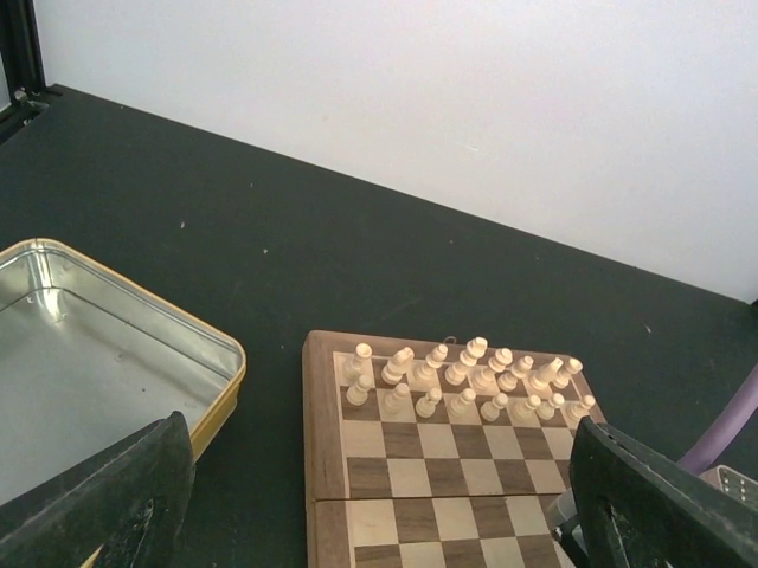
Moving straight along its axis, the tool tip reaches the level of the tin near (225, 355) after 21.0 centimeters.
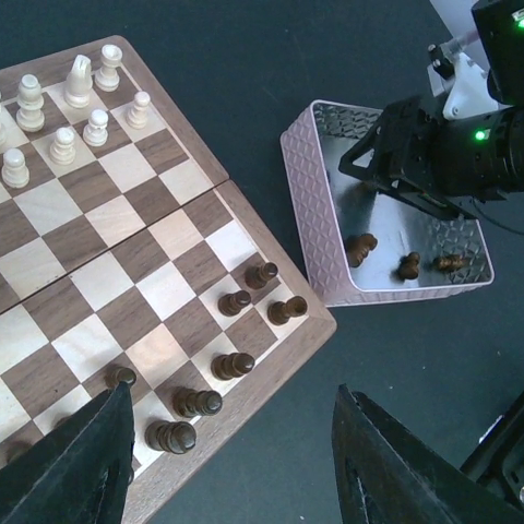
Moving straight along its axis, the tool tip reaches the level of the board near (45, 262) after 16.0 centimeters.
